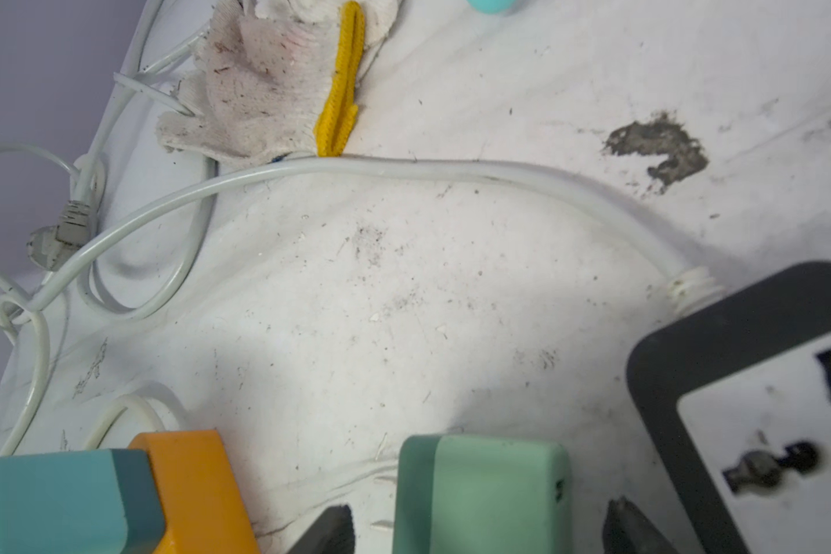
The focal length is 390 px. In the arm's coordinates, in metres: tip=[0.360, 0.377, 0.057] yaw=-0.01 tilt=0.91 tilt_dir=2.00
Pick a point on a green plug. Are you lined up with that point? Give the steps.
Green plug: at (484, 529)
Spot straight below the gripper: (482, 518)
Offset right in the picture ≈ 0.000 m
Offset up in the picture ≈ -0.003 m
Picture right, in the arm's axes = (cos(yaw), sin(yaw)) = (cos(-0.01), sin(-0.01)) = (1.000, -0.010)
Picture up, in the arm's axes = (-sin(yaw), cos(yaw)) = (0.010, 1.000)
Move = offset right × picture right + offset up × picture up = 0.000 × (1.000, -0.010) + (-0.003) × (0.010, 1.000) = (0.000, -0.003) m
New position = tip + move = (0.360, 0.377) + (0.000, -0.003) = (0.360, 0.374) m
Distance to move = √(0.000² + (-0.003)²) = 0.003 m
Lined up (within 0.02 m)? 0.003 < 0.02, so yes
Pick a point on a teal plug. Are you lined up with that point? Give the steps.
Teal plug: at (50, 523)
Spot straight below the gripper: (482, 518)
Offset right in the picture ≈ -0.137 m
Offset up in the picture ≈ -0.005 m
Picture right, in the arm's axes = (cos(yaw), sin(yaw)) = (cos(-0.01), sin(-0.01)) = (1.000, -0.010)
Picture up, in the arm's axes = (-sin(yaw), cos(yaw)) = (0.010, 1.000)
Move = offset right × picture right + offset up × picture up = -0.137 × (1.000, -0.010) + (-0.005) × (0.010, 1.000) = (-0.137, -0.004) m
New position = tip + move = (0.360, 0.377) + (-0.137, -0.004) = (0.223, 0.373) m
Distance to move = √((-0.137)² + (-0.004)²) = 0.137 m
Lined up (within 0.02 m)? 0.137 ≥ 0.02, so no
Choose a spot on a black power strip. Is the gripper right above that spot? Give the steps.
Black power strip: at (769, 306)
Spot straight below the gripper: (482, 518)
Offset right in the picture ≈ 0.068 m
Offset up in the picture ≈ 0.041 m
Picture right, in the arm's axes = (cos(yaw), sin(yaw)) = (cos(-0.01), sin(-0.01)) = (1.000, -0.010)
Picture up, in the arm's axes = (-sin(yaw), cos(yaw)) = (0.010, 1.000)
Move = offset right × picture right + offset up × picture up = 0.068 × (1.000, -0.010) + 0.041 × (0.010, 1.000) = (0.068, 0.040) m
New position = tip + move = (0.360, 0.377) + (0.068, 0.040) = (0.428, 0.417) m
Distance to move = √(0.068² + 0.040²) = 0.079 m
Lined up (within 0.02 m)? 0.079 ≥ 0.02, so no
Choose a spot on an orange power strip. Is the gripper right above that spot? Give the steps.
Orange power strip: at (207, 506)
Spot straight below the gripper: (482, 518)
Offset right in the picture ≈ -0.132 m
Offset up in the picture ≈ -0.006 m, ignoring height (the point only appears above the landing spot because of the viewpoint)
Picture right, in the arm's axes = (cos(yaw), sin(yaw)) = (cos(-0.01), sin(-0.01)) = (1.000, -0.010)
Picture up, in the arm's axes = (-sin(yaw), cos(yaw)) = (0.010, 1.000)
Move = offset right × picture right + offset up × picture up = -0.132 × (1.000, -0.010) + (-0.006) × (0.010, 1.000) = (-0.132, -0.005) m
New position = tip + move = (0.360, 0.377) + (-0.132, -0.005) = (0.228, 0.372) m
Distance to move = √((-0.132)² + (-0.005)²) = 0.132 m
Lined up (within 0.02 m)? 0.132 ≥ 0.02, so no
